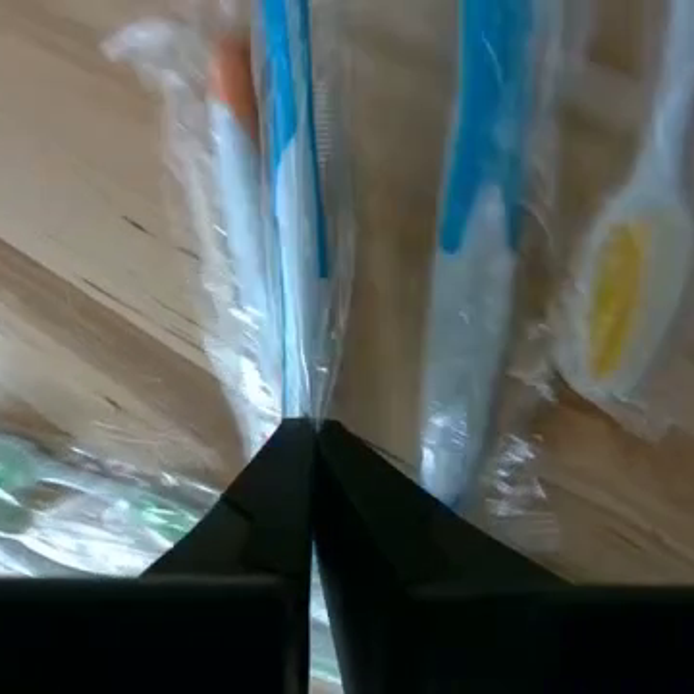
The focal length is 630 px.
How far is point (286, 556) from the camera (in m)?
0.063
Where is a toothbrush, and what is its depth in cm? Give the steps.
Pixel: (479, 214)
Endpoints: (438, 247), (515, 255)
Size in pixels = √((515 - 438)² + (255 - 247)²) = 77 px
Real size ≈ 1.3 cm
Distance from the camera = focal length · real size / size in pixels = 630 · 1.3 / 77 = 10.6 cm
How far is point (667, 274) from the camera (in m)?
0.099
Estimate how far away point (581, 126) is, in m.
0.097
